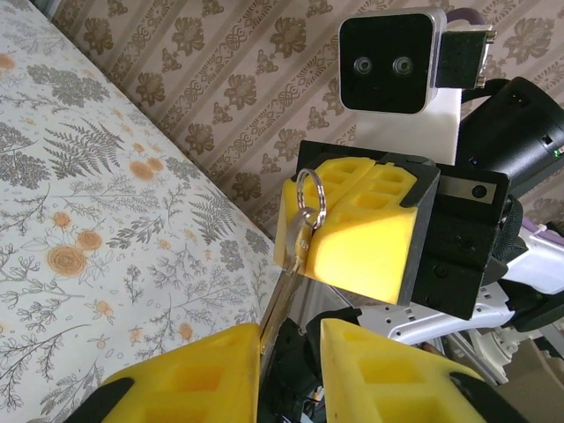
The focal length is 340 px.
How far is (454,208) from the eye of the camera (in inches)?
6.26

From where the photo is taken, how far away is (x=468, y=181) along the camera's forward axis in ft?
0.51

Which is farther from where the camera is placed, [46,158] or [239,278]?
[239,278]

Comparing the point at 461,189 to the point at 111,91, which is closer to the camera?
the point at 461,189

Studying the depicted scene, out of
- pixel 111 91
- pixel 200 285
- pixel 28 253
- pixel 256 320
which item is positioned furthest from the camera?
pixel 111 91

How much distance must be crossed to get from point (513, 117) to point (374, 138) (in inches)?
3.59

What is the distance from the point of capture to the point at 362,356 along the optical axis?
7.1cm

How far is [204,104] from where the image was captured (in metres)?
0.69

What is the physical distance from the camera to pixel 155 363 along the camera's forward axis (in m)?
0.07

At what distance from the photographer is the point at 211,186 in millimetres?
683

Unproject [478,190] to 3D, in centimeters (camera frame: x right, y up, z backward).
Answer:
(8.7, 1.0, -15.4)

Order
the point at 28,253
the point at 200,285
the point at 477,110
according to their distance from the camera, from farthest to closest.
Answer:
the point at 200,285
the point at 28,253
the point at 477,110

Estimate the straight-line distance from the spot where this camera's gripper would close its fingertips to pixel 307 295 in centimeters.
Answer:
61.8

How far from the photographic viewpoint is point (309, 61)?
62.1cm

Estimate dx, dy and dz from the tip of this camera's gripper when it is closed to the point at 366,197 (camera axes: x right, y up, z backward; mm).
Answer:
(26, 39, -26)

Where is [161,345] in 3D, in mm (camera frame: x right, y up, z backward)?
(-145, -156, -400)

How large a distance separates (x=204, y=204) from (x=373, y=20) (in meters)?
0.52

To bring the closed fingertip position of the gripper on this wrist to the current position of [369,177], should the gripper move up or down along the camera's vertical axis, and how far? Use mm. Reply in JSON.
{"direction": "up", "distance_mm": 48}

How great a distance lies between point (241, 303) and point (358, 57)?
0.45m

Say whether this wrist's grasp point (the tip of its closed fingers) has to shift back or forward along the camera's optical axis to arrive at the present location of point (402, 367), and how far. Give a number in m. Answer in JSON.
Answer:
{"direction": "back", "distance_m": 0.022}

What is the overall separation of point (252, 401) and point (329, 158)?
0.11m

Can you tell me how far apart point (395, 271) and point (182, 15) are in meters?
0.69

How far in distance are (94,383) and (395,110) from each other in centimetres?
35.7

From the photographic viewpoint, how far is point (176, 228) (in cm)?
53.8

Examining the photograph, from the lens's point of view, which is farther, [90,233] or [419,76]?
[90,233]

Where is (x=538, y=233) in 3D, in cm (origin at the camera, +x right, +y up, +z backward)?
(25.9, -2.1, -34.7)

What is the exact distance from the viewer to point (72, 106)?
0.54m
